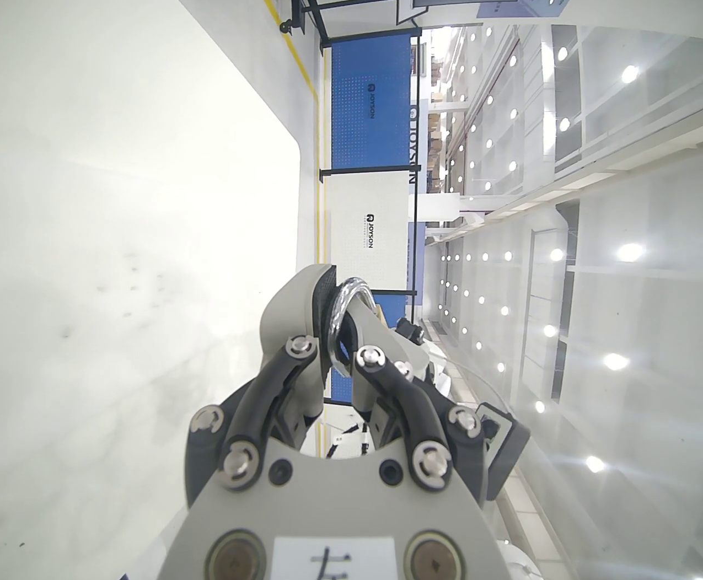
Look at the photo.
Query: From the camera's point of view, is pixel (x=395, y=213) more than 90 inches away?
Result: Yes.
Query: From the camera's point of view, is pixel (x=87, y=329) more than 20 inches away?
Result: No.
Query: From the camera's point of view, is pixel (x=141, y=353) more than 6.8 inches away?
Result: Yes.
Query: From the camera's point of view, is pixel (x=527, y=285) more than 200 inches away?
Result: Yes.
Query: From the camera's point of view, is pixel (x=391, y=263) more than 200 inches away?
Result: No.
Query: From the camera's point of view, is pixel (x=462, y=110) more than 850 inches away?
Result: No.
